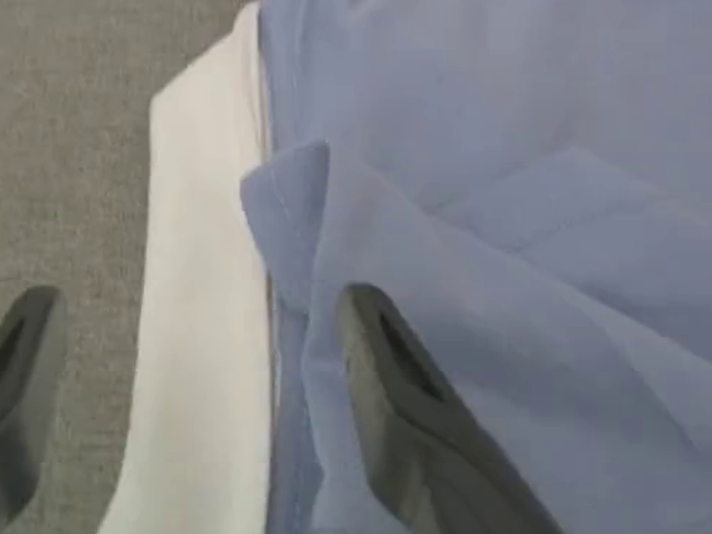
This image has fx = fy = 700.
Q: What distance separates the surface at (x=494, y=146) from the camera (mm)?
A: About 221 mm.
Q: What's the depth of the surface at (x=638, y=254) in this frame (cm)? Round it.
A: 21 cm from the camera.
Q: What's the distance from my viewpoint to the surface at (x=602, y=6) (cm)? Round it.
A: I'd say 27 cm.
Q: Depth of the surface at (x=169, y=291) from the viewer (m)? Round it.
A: It's 0.18 m away.
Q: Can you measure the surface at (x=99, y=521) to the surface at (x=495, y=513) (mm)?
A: Approximately 111 mm.
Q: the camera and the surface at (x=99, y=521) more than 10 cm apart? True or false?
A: true
